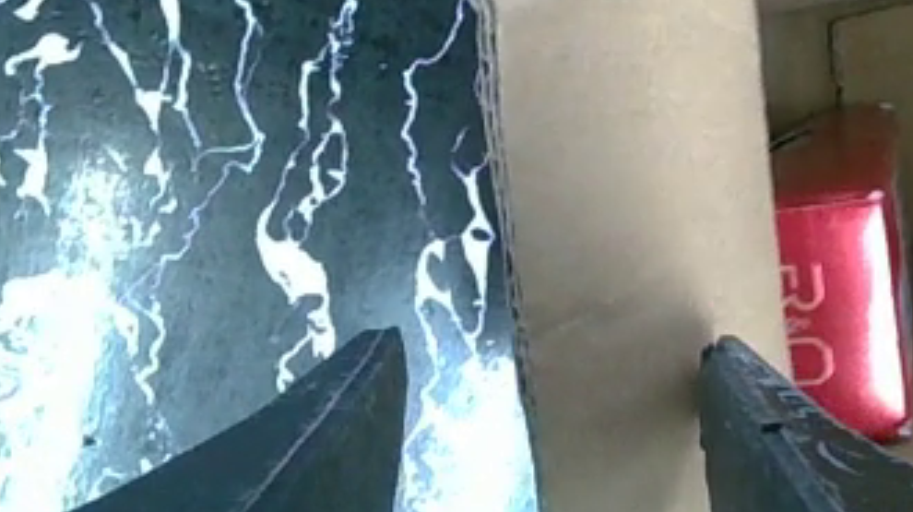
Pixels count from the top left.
If the gripper was sweeping leftward in the camera view to line up with the red pack at pixel (839, 208) and stopped now, which describes its error, overshot or stopped short?
Overshot
Suppose the red pack at pixel (839, 208) was the goal and the gripper had been traveling to the right as the camera sees it. Has it overshot or stopped short?
Stopped short
